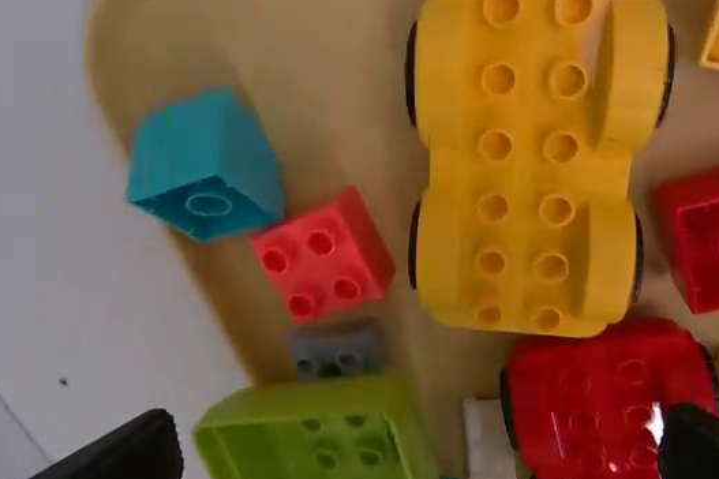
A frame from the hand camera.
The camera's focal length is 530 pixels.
If the red car at (598,436) were shoved to the left across the picture, would it head toward the edge or the middle?
the middle
Ranking the objects by how close they appear to the image's bottom edge, closest first, does the yellow car at (523,156) rank above the red car at (598,436)?
no
Compared with panning left, does panning the camera right carry more or less chance of the red car at (598,436) blocking the middle of the view?
more
